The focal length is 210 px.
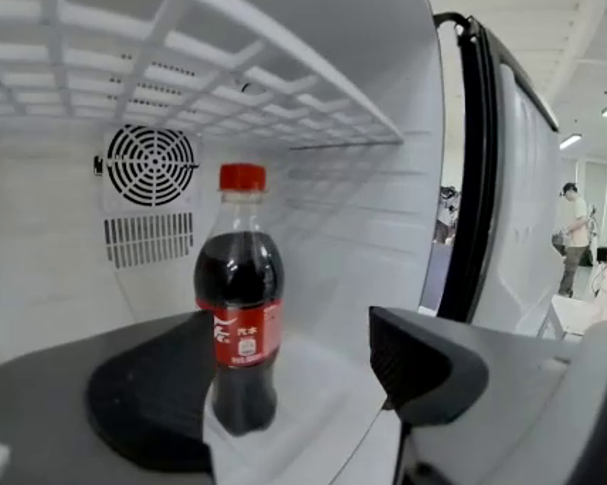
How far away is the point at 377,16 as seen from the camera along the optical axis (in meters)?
0.122

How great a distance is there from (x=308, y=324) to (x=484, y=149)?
0.996 ft

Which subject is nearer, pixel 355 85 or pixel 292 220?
pixel 355 85

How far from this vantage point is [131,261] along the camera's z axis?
17.1 centimetres

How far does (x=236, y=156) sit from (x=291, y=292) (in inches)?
8.10

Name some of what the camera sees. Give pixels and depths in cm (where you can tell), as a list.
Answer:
- bottle [240,312]
- wire shelf [126,29]
- round vent [151,165]: 15.2 cm

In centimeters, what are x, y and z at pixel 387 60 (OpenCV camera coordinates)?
(9.4, -19.1, 17.0)

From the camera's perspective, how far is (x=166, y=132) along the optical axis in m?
0.155

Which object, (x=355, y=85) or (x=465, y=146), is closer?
(x=465, y=146)

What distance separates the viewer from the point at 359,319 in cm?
26.4

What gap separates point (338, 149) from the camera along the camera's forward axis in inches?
9.09

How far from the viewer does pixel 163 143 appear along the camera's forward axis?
155mm

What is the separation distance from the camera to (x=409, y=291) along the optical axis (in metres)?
0.222

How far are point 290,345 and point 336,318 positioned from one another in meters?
0.102

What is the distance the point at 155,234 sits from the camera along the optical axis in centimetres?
18.3

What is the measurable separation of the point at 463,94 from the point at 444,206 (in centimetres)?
11.4

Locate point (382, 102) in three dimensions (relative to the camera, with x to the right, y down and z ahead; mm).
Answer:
(86, -145, 189)
